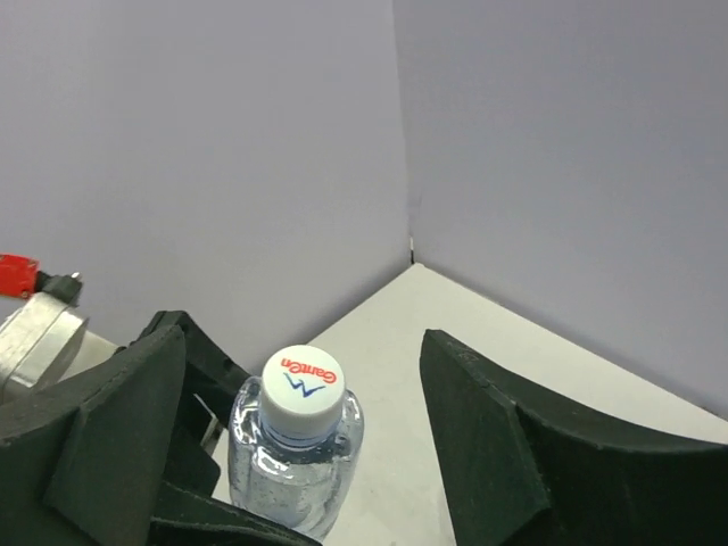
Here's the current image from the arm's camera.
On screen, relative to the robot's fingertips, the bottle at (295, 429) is lower.
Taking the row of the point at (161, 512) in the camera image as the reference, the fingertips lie above it.
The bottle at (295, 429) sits 5 centimeters from the gripper's fingertips.
